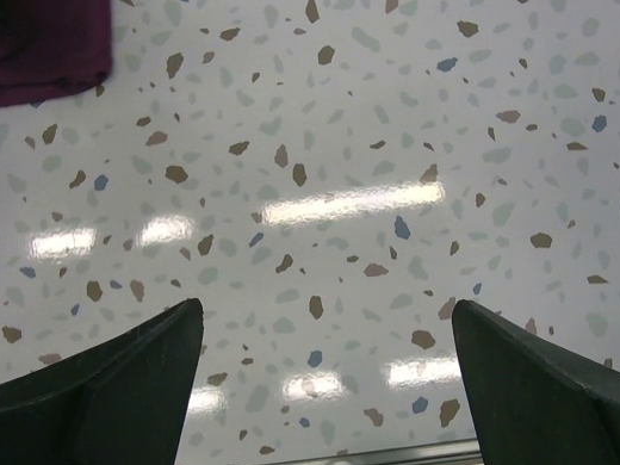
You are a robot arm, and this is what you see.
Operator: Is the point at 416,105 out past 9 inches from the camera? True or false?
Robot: True
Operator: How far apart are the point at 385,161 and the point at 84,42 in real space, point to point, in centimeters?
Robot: 29.5 centimeters
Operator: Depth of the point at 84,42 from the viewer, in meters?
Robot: 0.441 meters
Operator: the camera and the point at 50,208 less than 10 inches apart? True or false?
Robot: False
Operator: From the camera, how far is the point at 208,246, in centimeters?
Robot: 42.7 centimeters
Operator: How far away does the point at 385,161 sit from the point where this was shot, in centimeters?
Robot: 42.2 centimeters
